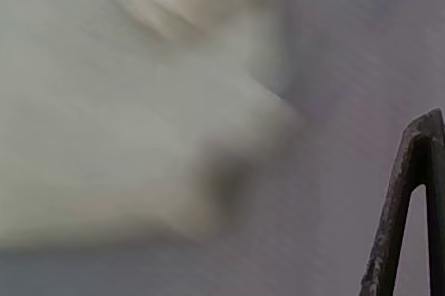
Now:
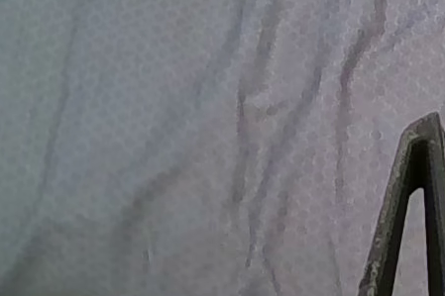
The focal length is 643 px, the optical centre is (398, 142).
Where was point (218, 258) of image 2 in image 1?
out of view
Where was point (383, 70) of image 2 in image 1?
out of view
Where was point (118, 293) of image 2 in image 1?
out of view
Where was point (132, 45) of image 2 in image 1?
out of view
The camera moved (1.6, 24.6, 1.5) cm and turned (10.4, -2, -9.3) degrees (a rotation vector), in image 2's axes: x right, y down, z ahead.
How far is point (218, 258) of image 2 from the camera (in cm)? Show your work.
Same point in image 1: out of view, so can't triangulate
Depth ≈ 31.2 cm
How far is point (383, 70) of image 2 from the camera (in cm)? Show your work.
Same point in image 1: out of view, so can't triangulate
Depth ≈ 31.6 cm
